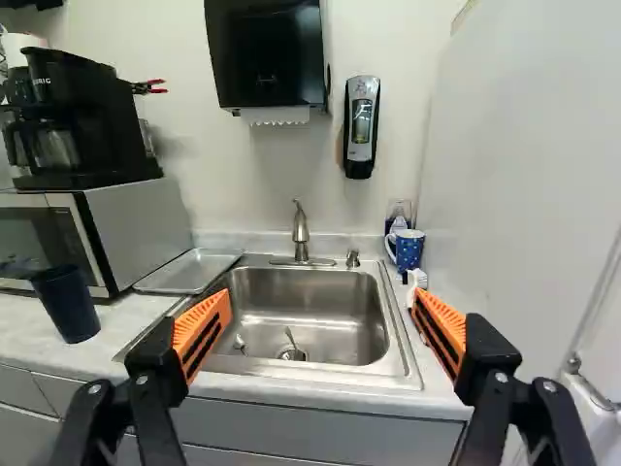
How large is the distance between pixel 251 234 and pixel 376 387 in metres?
0.744

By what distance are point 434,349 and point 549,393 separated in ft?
0.191

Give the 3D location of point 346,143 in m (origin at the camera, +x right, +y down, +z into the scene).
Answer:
(0.091, -0.325, 0.760)

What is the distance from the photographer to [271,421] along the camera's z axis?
0.461 metres

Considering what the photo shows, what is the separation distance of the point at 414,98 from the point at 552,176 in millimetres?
631

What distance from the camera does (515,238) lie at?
331 mm

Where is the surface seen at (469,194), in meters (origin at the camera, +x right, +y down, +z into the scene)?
(0.306, -0.097, 0.469)

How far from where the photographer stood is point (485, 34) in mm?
417

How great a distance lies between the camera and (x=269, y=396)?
427mm

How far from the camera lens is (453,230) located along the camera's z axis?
53.9cm

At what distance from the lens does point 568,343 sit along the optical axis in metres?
0.241

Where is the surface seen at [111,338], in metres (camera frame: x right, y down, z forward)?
(-0.490, 0.226, 0.537)

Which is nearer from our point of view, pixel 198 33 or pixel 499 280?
pixel 499 280

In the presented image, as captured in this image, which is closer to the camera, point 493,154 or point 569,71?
point 569,71

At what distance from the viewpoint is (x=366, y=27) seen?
702 millimetres

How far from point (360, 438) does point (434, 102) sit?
0.896m

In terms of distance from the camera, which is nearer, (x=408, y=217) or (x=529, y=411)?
(x=529, y=411)

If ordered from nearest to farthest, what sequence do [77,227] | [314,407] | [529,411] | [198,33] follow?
[529,411] < [314,407] < [77,227] < [198,33]

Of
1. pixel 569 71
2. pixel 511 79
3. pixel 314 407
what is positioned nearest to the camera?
pixel 569 71

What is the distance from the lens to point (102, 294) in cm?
63.8

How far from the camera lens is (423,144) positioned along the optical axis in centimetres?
79.6

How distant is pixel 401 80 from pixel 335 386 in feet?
2.902

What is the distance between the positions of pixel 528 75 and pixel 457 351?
407 millimetres
